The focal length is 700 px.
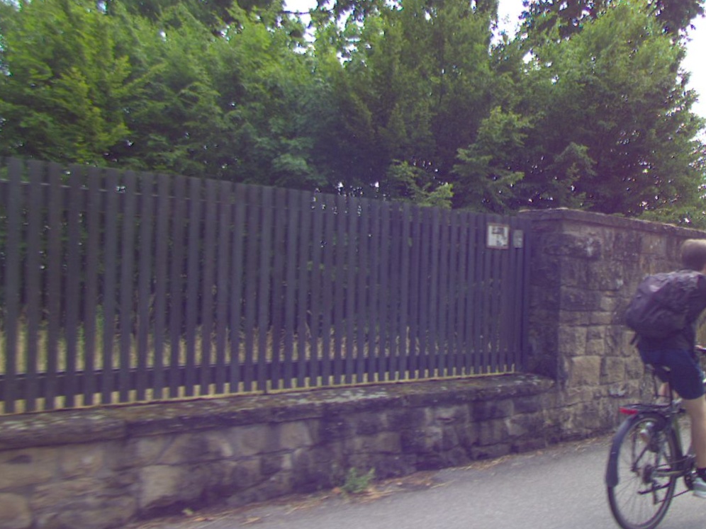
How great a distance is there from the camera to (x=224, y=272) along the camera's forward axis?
182 inches

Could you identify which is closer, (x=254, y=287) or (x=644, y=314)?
(x=644, y=314)

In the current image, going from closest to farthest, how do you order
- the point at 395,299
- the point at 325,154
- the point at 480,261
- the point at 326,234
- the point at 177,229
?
the point at 177,229 → the point at 326,234 → the point at 395,299 → the point at 480,261 → the point at 325,154

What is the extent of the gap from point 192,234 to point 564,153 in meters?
12.3

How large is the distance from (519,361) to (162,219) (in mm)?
3206

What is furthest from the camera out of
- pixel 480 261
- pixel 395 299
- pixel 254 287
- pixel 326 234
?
pixel 480 261

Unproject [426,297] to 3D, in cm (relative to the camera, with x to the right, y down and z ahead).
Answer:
(58, 24, 545)

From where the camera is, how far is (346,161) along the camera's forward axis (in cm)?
1625

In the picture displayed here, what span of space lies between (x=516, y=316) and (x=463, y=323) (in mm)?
640

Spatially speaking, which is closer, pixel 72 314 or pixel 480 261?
pixel 72 314

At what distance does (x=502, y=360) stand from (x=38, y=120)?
13458mm

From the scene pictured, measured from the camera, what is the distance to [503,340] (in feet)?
19.3

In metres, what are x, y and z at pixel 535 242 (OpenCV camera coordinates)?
(1.61, -0.19, 6.08)

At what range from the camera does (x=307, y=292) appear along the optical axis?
16.4 ft

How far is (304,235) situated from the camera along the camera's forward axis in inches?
193

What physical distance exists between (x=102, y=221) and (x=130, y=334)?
0.65m

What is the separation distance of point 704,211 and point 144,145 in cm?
1345

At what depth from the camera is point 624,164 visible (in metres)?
19.3

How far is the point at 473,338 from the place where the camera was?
5695 mm

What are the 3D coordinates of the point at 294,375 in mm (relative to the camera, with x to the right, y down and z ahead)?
(-383, 727, 4848)

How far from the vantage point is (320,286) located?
4.99 metres

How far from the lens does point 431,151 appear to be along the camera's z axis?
15.9 m

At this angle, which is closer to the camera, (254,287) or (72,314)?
(72,314)
